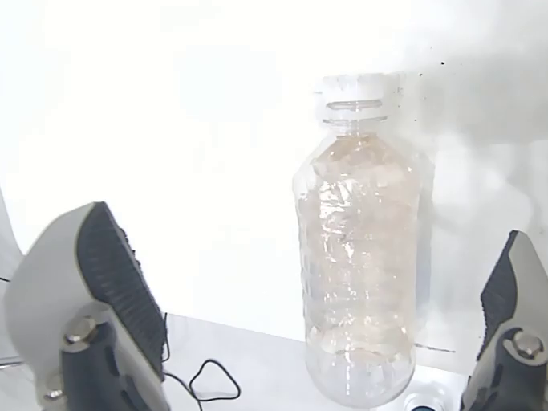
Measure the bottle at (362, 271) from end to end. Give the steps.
True size ≈ 18.9 cm
Opposite edges: (349, 75), (372, 406)
Size in pixels = √((372 - 349)² + (406 - 75)²) = 332 px
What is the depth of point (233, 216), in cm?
26.5
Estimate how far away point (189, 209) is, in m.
0.27
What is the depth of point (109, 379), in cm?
7.5
